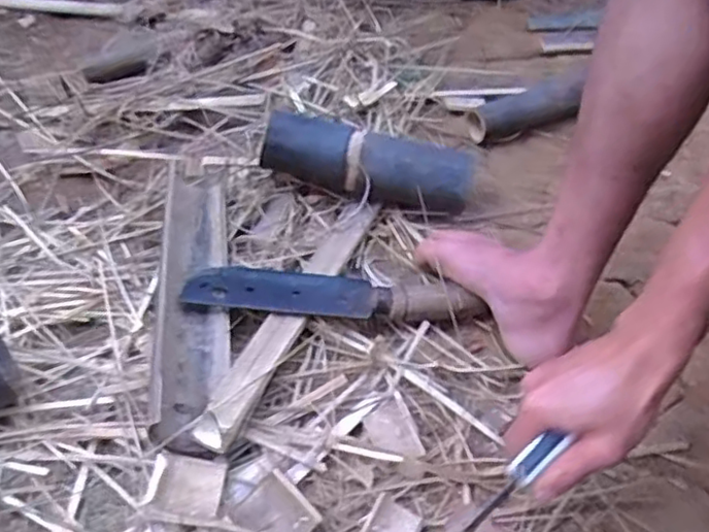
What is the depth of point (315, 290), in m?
0.740
